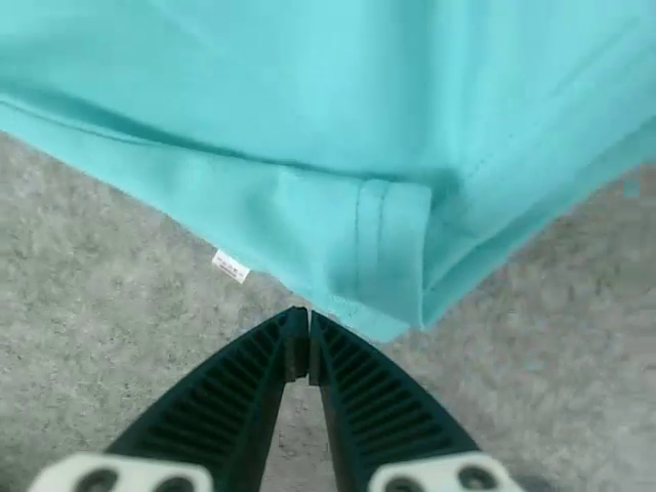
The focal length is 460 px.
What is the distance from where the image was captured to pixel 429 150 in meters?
0.146

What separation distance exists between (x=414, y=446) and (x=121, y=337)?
15.2cm

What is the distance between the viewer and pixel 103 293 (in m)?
0.184

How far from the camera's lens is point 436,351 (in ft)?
0.609

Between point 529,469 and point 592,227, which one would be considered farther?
point 529,469

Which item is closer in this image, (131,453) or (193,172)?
(131,453)

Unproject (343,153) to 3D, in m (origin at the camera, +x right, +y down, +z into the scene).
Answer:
(0.002, -0.030, 0.148)

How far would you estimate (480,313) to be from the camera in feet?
0.579

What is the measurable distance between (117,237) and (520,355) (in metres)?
0.161

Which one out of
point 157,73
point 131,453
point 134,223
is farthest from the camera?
point 134,223

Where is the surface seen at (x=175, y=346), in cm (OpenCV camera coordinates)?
(-6.8, 4.2, 19.5)

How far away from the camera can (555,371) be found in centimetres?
18.7

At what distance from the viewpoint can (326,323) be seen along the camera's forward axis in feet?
0.411

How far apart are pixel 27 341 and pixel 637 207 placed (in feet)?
0.787

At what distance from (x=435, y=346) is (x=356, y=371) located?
88 mm

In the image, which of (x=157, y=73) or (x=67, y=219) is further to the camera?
(x=67, y=219)

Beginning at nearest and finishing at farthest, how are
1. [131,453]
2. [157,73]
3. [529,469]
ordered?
[131,453], [157,73], [529,469]

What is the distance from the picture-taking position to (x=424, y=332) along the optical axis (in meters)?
0.182

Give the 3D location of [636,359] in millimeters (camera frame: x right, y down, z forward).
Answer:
(117, 44, 182)

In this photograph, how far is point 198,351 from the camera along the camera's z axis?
0.641 feet

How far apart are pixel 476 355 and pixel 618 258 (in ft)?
0.205

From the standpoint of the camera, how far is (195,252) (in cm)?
17.3

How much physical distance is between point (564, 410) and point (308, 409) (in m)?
0.110
